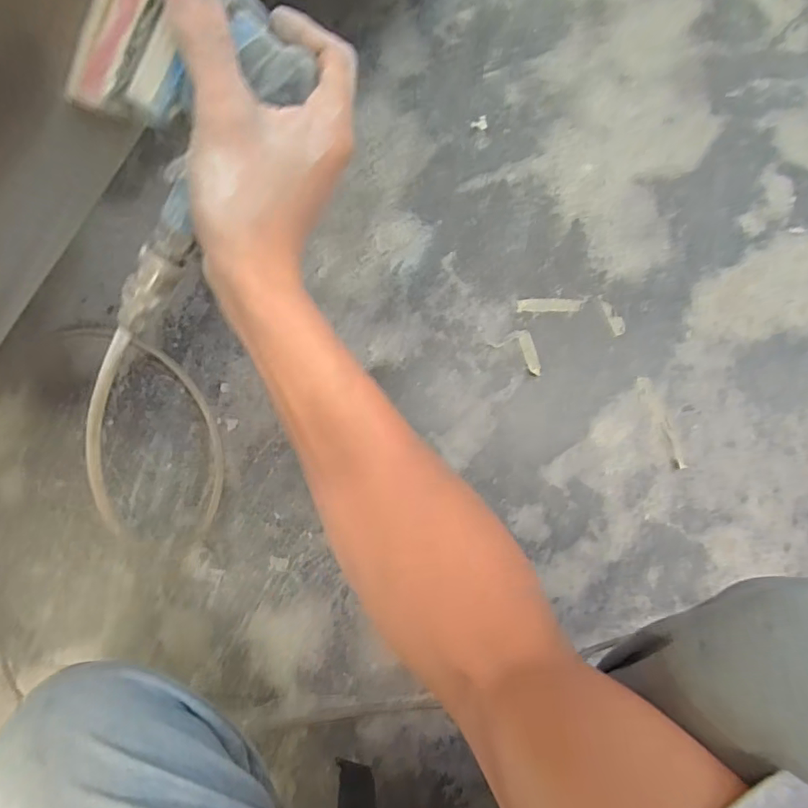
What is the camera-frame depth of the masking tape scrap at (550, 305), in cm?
59.8
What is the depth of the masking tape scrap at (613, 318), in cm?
59.2
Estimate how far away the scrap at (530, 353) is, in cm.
60.1
